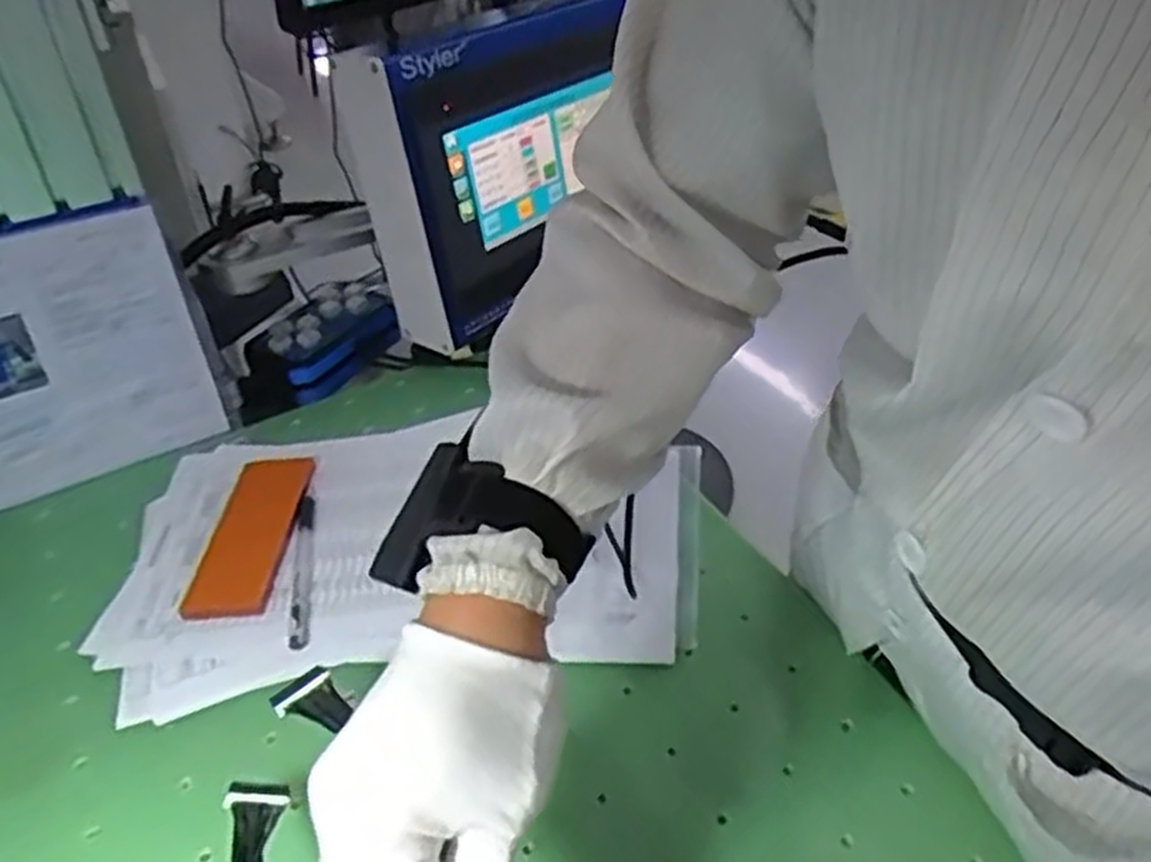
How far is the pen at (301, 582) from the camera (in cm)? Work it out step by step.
Edges: (305, 493), (298, 651)
Physical size across the line of sight ≈ 11.5 cm
Size in pixels = √((305 − 298)² + (651 − 493)²) = 158 px
Focal length ≈ 880 px
Distance from the camera = focal length × physical size / size in pixels = 880 × 11.5 / 158 = 64.1 cm
